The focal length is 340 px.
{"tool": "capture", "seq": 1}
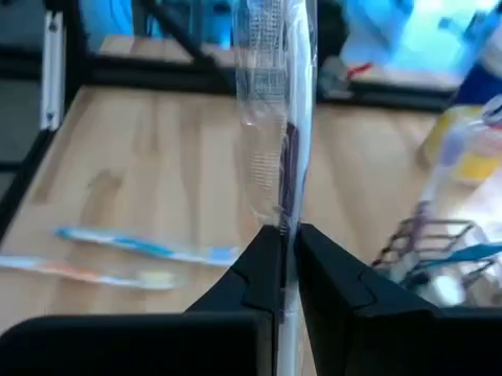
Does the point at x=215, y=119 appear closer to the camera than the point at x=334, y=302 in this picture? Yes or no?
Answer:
no
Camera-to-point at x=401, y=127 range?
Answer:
56.5 cm, roughly.
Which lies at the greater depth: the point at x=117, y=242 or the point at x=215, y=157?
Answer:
The more distant is the point at x=215, y=157.
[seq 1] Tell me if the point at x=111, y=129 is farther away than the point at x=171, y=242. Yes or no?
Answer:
yes
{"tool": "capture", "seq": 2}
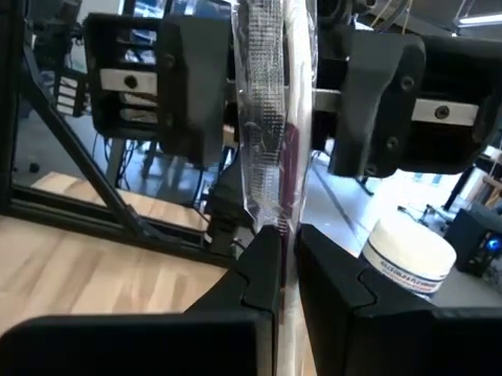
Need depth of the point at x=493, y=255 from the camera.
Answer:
Roughly 288.8 cm from the viewpoint.
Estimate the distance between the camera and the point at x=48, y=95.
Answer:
Around 49.1 cm.
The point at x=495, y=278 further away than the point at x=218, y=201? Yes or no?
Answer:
yes
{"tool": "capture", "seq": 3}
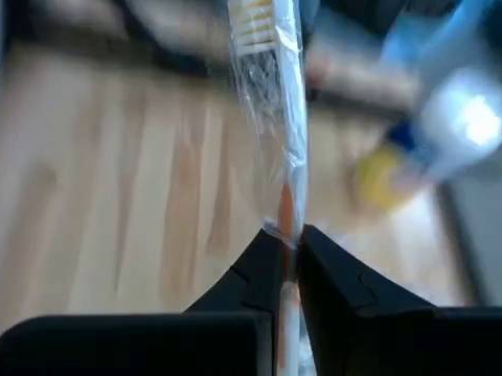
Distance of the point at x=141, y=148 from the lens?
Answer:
46.1 cm.
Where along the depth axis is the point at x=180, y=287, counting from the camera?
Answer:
I'd estimate 40.2 cm.
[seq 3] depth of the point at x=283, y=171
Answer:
The point at x=283, y=171 sits about 9.3 cm away.
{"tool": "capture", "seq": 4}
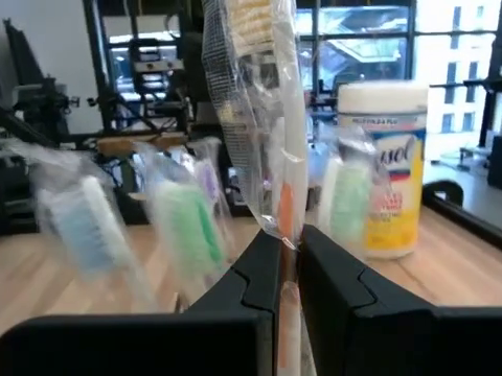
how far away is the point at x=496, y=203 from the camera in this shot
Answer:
Close to 260.2 cm.
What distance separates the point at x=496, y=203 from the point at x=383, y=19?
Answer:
Just about 287.4 cm.
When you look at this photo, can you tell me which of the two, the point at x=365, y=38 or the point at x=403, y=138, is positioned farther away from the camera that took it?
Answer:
I'd go with the point at x=365, y=38.
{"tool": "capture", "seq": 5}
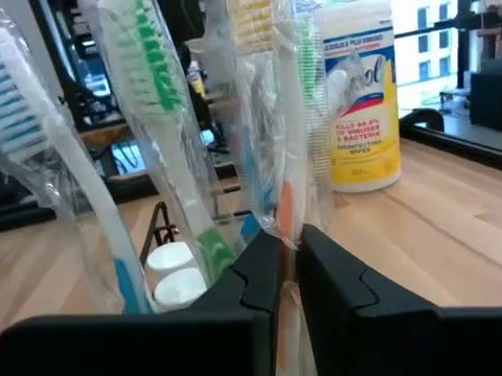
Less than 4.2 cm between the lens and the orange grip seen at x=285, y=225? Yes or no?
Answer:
no
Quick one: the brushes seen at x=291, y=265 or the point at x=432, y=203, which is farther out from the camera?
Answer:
The point at x=432, y=203 is farther.
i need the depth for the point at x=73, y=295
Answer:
It's roughly 33.3 cm from the lens.
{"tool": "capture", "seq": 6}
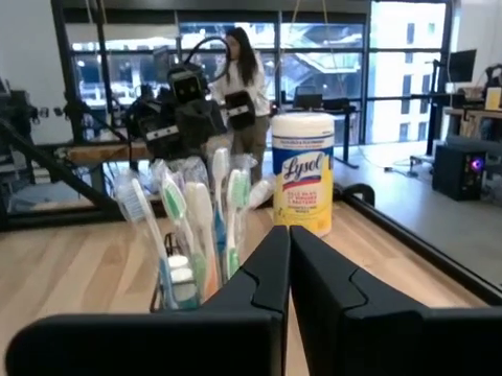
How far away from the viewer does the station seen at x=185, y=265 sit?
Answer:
Roughly 29.4 cm.
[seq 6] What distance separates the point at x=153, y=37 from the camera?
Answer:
Depth: 429.8 cm.
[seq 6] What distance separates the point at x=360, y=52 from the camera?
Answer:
The point at x=360, y=52 sits about 473.4 cm away.
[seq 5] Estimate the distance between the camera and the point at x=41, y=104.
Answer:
It's 9.1 cm away.
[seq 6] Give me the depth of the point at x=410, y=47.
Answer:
The point at x=410, y=47 sits about 478.8 cm away.
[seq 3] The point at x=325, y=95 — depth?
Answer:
It's 60.0 cm away.
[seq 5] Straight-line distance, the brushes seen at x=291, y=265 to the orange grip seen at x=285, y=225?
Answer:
Straight line: 1.1 cm.
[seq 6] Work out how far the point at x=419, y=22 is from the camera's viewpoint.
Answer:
Maybe 470.6 cm.
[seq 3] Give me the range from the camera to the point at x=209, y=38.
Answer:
Somewhere near 55.9 cm.
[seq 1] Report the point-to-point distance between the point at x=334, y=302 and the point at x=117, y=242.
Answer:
Around 31.7 cm, point to point.
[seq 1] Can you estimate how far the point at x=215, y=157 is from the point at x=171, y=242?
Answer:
Estimated: 14.4 cm.
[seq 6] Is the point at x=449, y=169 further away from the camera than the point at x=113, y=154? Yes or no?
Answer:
yes
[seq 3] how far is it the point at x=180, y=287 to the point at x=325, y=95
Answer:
About 40.6 cm.
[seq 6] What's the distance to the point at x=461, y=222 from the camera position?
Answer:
It's about 255.7 cm away.
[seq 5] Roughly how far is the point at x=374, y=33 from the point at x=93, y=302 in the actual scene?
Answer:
Roughly 37.7 cm in a straight line.
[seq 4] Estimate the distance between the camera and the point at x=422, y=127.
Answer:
37.7 cm from the camera.
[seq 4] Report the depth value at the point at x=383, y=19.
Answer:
About 430.9 cm from the camera.
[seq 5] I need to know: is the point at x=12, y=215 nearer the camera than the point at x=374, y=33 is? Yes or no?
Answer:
no
